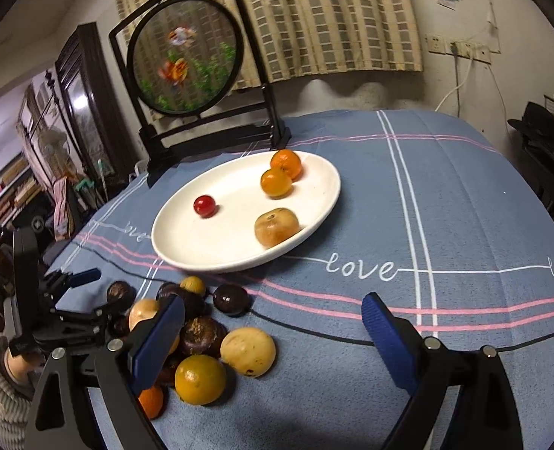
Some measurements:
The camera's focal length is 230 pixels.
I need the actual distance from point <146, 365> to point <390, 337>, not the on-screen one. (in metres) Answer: Roughly 0.097 meters
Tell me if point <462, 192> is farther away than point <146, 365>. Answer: Yes
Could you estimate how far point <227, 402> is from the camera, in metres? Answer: Roughly 0.130 meters
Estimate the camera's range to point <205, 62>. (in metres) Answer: Roughly 0.373 meters
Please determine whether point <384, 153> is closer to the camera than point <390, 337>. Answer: No
